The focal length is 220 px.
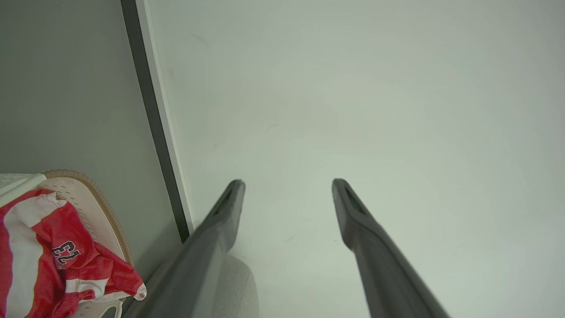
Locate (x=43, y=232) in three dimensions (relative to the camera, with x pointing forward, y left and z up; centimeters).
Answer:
(29.7, 35.2, -9.7)

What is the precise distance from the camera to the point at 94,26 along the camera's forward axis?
440 millimetres

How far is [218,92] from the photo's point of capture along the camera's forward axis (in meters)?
0.574

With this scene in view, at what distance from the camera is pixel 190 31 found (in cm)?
51.3

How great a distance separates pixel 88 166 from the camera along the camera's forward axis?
18.04 inches

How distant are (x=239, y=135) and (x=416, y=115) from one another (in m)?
0.474

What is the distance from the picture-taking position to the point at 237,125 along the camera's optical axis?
611 mm

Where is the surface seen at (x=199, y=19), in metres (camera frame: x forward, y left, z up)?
(0.499, 0.198, 0.348)

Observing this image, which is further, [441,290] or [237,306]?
[441,290]

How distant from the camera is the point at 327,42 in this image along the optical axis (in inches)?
19.20

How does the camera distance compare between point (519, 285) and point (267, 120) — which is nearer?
point (267, 120)

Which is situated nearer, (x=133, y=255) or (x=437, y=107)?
(x=437, y=107)

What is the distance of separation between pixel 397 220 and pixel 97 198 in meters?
0.771

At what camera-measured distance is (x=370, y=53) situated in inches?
19.23

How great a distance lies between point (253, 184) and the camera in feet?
2.291

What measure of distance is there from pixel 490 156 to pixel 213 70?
0.767 meters

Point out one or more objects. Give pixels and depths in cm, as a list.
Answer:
- clothing [66,251]: 31.6 cm
- basket [102,207]: 35.5 cm

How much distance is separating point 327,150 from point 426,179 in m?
0.299
